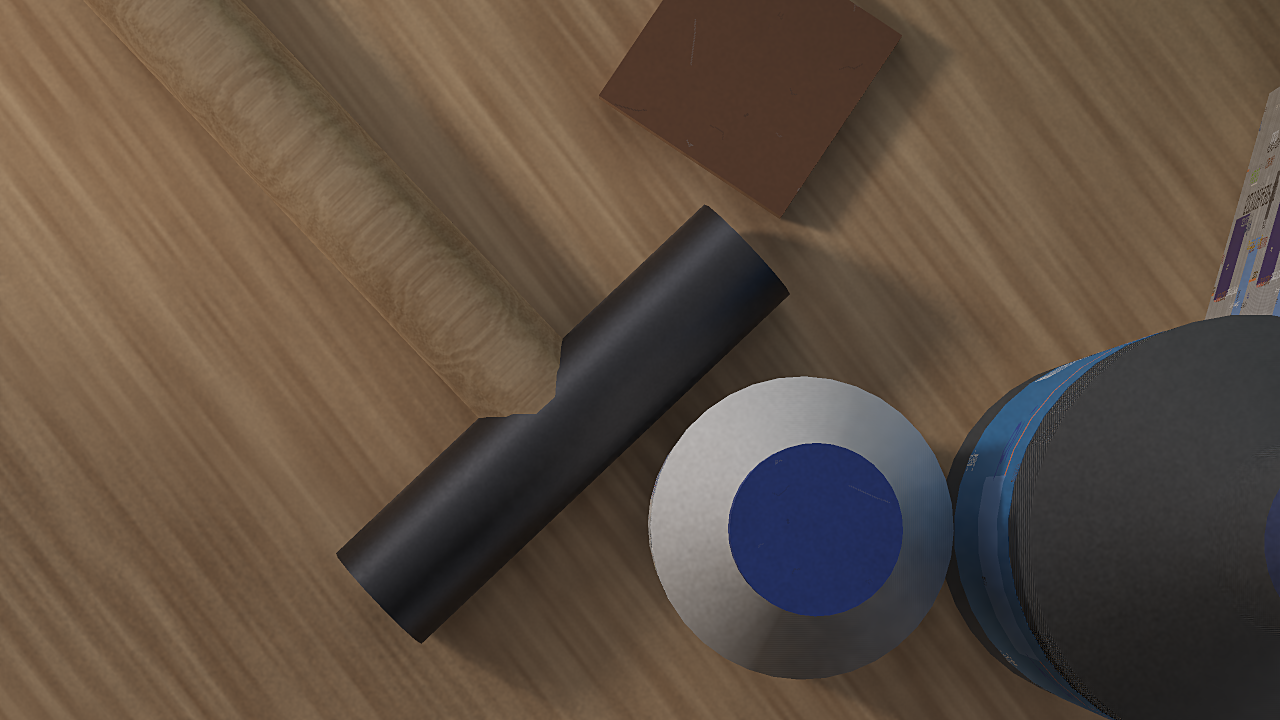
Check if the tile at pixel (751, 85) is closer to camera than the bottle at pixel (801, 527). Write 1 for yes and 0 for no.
0
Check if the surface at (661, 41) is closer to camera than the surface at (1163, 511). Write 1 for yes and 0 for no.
0
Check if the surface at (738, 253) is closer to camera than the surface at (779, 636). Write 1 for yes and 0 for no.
0
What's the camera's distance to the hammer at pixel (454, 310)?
Roughly 787 mm
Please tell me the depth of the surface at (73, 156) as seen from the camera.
Roughly 814 mm
